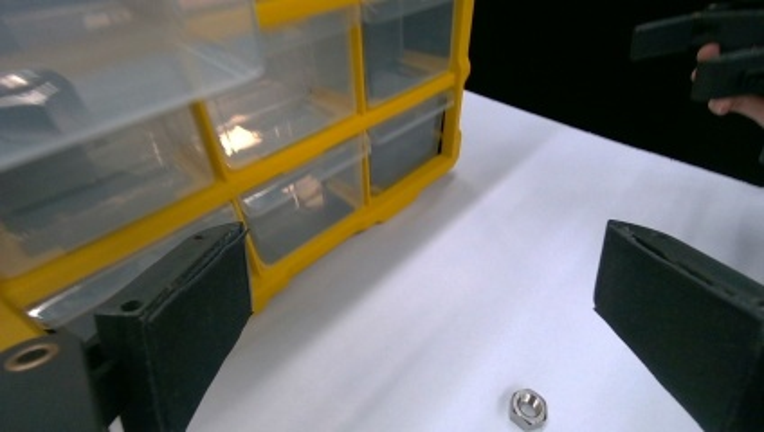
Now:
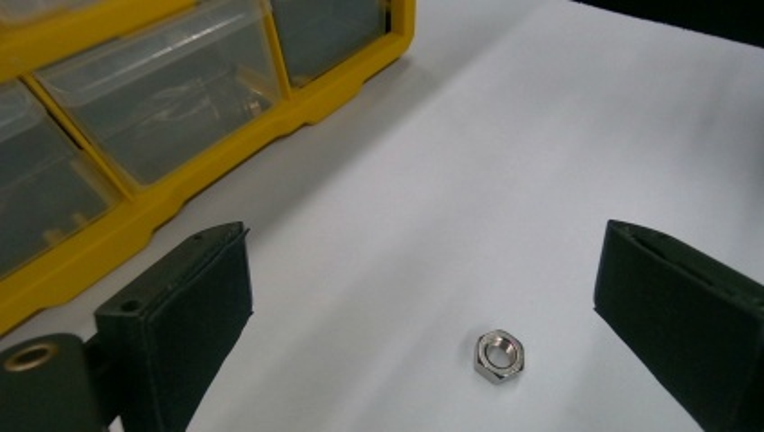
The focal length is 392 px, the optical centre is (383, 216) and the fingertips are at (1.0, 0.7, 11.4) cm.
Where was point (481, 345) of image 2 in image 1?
[515, 399]
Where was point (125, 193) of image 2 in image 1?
[258, 270]
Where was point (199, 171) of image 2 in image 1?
[303, 257]
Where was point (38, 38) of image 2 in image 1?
[246, 178]
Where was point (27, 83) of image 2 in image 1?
[233, 203]
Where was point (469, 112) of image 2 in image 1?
[502, 219]
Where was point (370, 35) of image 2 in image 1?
[426, 156]
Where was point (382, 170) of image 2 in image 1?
[436, 262]
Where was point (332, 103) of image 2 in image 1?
[397, 207]
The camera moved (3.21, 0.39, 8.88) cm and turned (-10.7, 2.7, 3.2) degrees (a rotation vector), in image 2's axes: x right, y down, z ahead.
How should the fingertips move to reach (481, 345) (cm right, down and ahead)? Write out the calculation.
In image 1: (515, 399)
Lens distortion: small
Without the rotation = (515, 399) rotated by (10.7, -2.7, -3.2) degrees = (494, 308)
Shift in y = 308 − 345 = -37 px
Pixels from centre = 308 − 216 = 92 px
Depth = (focal length × move down − pixels from centre × move ahead) ÷ shift = (392 × 0.39 − 92 × 8.88) ÷ (-37) = (152.88 − 816.96) ÷ (-37) = -664.08 ÷ (-37) = 17.9 cm
Right of the camera = (x − centre x) × depth ÷ focal length = (481 − 383) × 17.9 ÷ 392 = 4.5 cm
Down from the camera = (y − centre y) × depth ÷ focal length = (345 − 216) × 17.9 ÷ 392 = 5.9 cm
From the fingertips = (right, down, depth) − fingertips = (4.5, 5.9, 17.9) − (1.0, 0.7, 11.4) = (3.5, 5.2, 6.5) cm
Between the fingers? no
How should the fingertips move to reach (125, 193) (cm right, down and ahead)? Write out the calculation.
In image 1: (258, 270)
Lens distortion: small
Without the rotation = (258, 270) rotated by (10.7, -2.7, -3.2) degrees = (240, 204)
Shift in x = 240 − 125 = 115 px
Pixels from centre = 240 − 383 = -143 px
Depth = (focal length × move right − pixels from centre × move ahead) ÷ shift = (392 × 3.21 − (-143) × 8.88) ÷ 115 = (1258.32 − (-1269.84)) ÷ 115 = 2528.16 ÷ 115 = 22.0 cm
Right of the camera = (x − centre x) × depth ÷ focal length = (125 − 383) × 22.0 ÷ 392 = -14.5 cm
Down from the camera = (y − centre y) × depth ÷ focal length = (193 − 216) × 22.0 ÷ 392 = -1.3 cm
From the fingertips = (right, down, depth) − fingertips = (-14.5, -1.3, 22.0) − (1.0, 0.7, 11.4) = (-15.5, -2.0, 10.6) cm
Between the fingers? no
